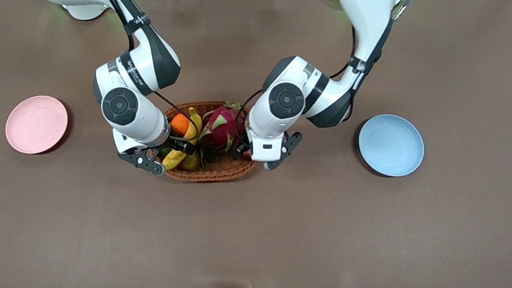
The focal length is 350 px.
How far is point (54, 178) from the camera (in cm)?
109.3
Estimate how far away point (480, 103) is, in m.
1.156
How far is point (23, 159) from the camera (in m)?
1.107
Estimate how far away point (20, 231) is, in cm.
103.3
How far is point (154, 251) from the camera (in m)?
1.011
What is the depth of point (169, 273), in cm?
99.3
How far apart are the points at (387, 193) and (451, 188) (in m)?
0.194
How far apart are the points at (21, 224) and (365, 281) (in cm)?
99.8
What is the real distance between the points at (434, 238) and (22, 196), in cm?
122.0
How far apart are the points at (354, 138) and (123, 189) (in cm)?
73.6
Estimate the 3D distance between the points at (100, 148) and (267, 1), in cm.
78.1
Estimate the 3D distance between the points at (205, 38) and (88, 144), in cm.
53.1
